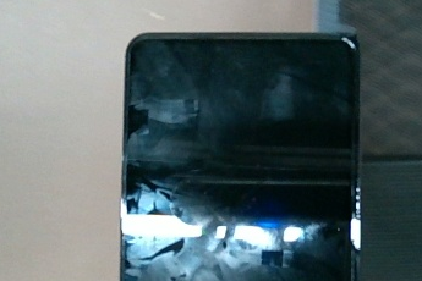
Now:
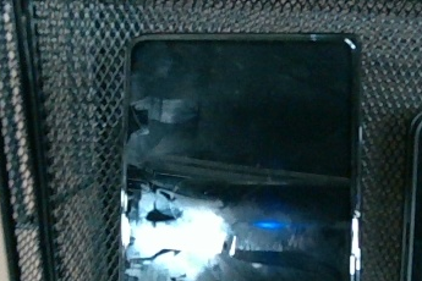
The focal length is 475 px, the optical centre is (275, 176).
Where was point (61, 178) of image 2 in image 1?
hidden
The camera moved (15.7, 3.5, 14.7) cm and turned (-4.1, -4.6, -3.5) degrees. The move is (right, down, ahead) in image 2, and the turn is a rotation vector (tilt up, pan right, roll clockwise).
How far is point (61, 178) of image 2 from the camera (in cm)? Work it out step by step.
Same point in image 1: hidden, so can't triangulate
Depth by eye ≈ 19.6 cm
